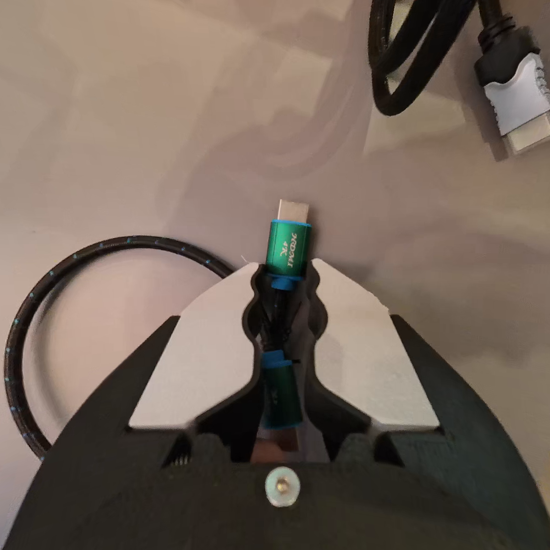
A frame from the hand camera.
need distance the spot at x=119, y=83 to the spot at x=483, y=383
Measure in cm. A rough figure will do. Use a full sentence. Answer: The segment joining the spot at x=119, y=83 and the spot at x=483, y=383 has a length of 24 centimeters.
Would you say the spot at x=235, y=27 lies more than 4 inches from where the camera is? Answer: Yes
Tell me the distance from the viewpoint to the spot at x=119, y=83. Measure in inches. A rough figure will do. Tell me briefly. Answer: The spot at x=119, y=83 sits 6 inches from the camera.
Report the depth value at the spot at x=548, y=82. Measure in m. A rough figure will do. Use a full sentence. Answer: The range from the camera to the spot at x=548, y=82 is 0.14 meters.
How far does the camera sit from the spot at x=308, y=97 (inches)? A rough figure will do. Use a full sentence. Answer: Relative to the camera, the spot at x=308, y=97 sits at a depth of 6 inches.
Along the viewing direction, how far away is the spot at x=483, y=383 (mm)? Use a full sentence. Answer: In camera coordinates, the spot at x=483, y=383 has a depth of 137 millimeters.
